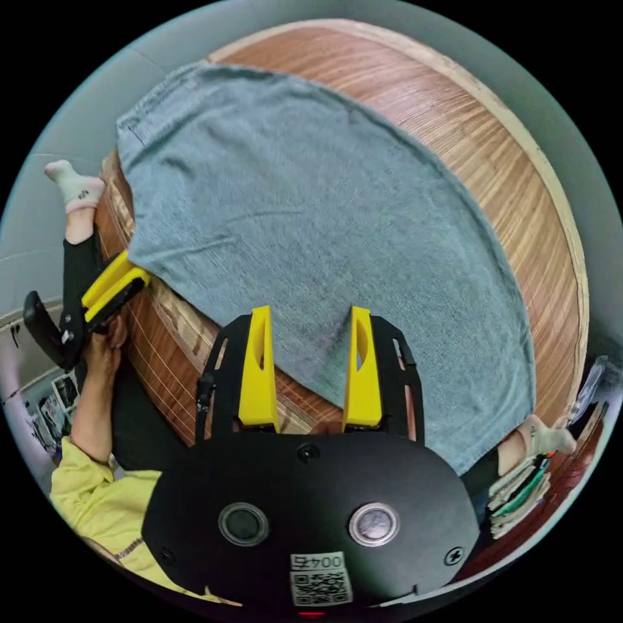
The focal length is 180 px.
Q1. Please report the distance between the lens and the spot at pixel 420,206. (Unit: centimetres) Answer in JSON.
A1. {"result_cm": 17.1}

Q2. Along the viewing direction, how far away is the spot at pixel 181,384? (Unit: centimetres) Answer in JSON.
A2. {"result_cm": 25.3}

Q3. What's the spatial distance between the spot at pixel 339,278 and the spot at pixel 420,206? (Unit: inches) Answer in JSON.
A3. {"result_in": 5.4}

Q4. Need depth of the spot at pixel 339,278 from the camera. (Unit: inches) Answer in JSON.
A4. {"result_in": 7.8}

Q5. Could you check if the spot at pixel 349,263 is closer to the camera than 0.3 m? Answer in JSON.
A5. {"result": true}

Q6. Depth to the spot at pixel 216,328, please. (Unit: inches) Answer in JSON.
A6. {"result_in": 9.0}

